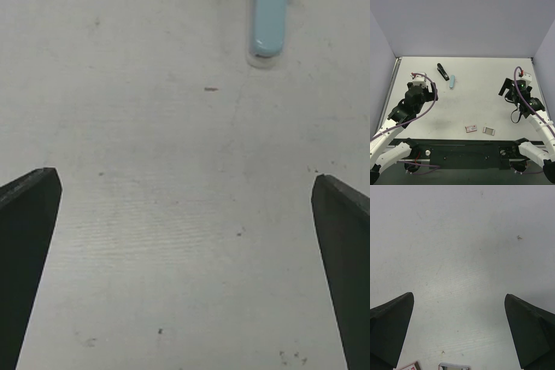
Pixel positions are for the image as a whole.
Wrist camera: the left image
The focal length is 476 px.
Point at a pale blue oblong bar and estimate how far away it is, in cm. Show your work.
Location: (268, 1)
Edges: (251, 2), (285, 4)
Apparent size = √((285 − 251)² + (4 − 2)²) = 34 px
Physical size ≈ 3.0 cm
Depth = focal length × physical size ÷ apparent size = 476 × 3.0 ÷ 34 = 42.0 cm
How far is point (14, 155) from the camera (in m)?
0.395
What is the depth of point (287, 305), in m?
0.378
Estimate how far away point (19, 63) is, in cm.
42.2
